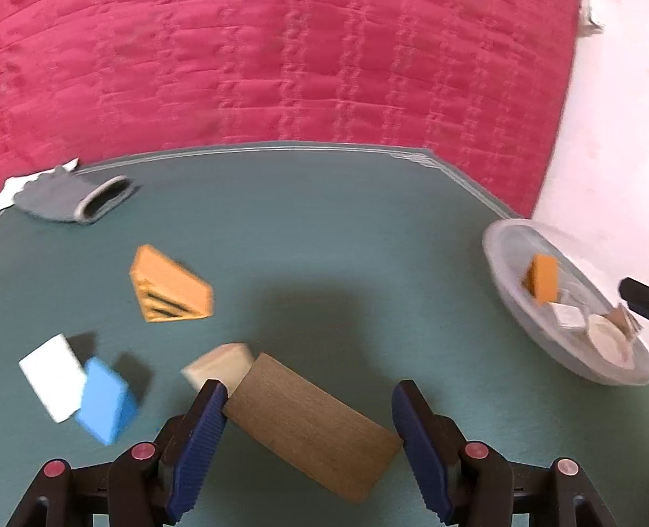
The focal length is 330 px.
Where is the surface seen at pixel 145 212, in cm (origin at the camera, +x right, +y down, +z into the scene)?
(-18.4, -5.7, 30.3)

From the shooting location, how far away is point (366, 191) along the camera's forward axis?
1.294 feet

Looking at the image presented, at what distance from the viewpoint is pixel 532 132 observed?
693 mm

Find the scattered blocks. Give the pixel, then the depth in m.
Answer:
(171, 291), 0.185 m

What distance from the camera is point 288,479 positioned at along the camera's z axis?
0.127 meters

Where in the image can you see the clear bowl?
(514, 291)

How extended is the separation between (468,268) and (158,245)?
28.0 centimetres

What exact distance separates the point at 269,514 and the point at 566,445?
0.185m

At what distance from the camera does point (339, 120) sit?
1.799 ft

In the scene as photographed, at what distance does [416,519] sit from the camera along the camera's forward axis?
0.114 metres

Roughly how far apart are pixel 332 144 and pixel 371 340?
422mm

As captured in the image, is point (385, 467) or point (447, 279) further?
point (447, 279)

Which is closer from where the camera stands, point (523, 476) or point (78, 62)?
point (523, 476)

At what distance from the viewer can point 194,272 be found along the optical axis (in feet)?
0.773

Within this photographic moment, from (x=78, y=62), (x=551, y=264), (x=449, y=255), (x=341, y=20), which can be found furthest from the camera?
(x=341, y=20)

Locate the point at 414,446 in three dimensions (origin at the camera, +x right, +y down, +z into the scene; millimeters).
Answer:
(27, 52, 83)

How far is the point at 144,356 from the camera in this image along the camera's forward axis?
169mm

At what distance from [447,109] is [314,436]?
2.226 feet

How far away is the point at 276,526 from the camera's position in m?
0.107
